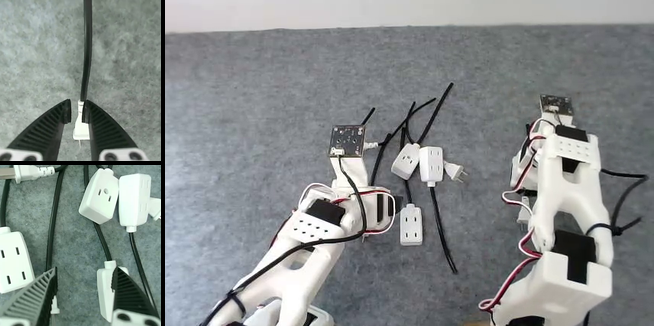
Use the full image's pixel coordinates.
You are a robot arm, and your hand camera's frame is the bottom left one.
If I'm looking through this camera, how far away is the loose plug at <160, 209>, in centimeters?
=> 17.8 centimeters
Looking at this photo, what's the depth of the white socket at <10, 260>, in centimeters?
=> 12.6 centimeters
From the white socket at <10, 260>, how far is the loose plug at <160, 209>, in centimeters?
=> 16.6 centimeters
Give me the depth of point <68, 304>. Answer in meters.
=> 0.158 meters
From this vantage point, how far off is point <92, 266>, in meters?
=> 0.168 meters
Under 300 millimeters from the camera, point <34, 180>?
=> Yes
